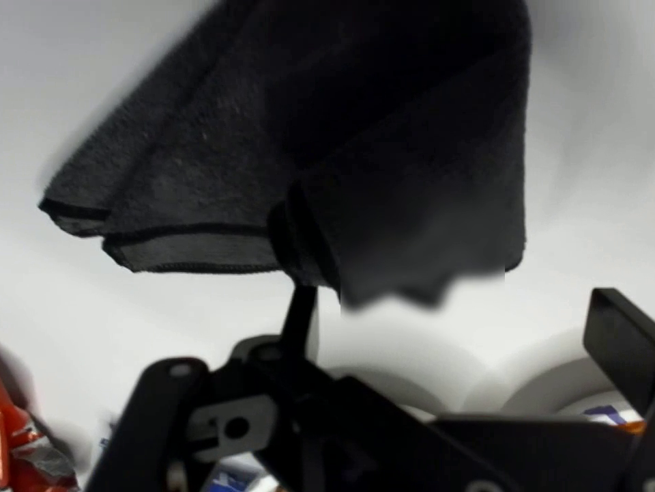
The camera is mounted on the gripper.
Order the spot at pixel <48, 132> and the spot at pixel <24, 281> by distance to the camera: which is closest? the spot at pixel <48, 132>
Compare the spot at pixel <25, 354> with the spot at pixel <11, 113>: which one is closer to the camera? the spot at pixel <11, 113>
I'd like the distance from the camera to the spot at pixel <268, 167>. 0.216 m
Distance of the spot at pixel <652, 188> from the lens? 0.207 m
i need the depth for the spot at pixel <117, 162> 0.226 m
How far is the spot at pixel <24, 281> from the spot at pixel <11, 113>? 0.095 m
